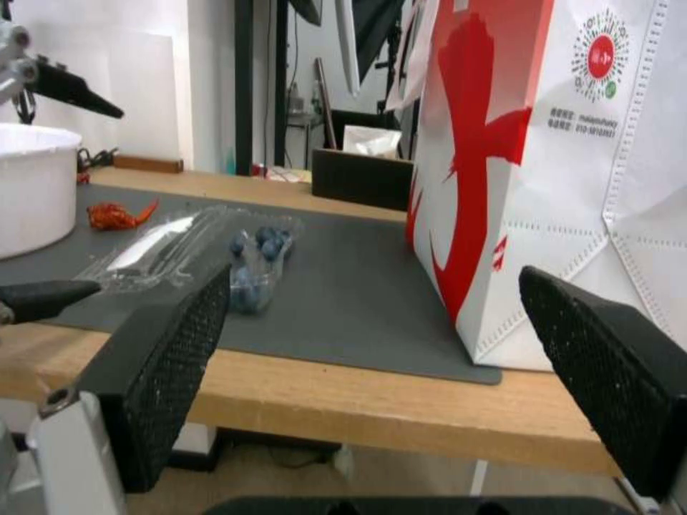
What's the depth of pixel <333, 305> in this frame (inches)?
14.4 inches
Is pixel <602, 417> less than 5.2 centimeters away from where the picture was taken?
no
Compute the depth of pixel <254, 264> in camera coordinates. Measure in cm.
41.7 centimeters
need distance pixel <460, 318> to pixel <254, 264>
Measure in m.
0.238 meters
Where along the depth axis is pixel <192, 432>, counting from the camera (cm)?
111.8 centimeters
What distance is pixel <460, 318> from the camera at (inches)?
12.6 inches
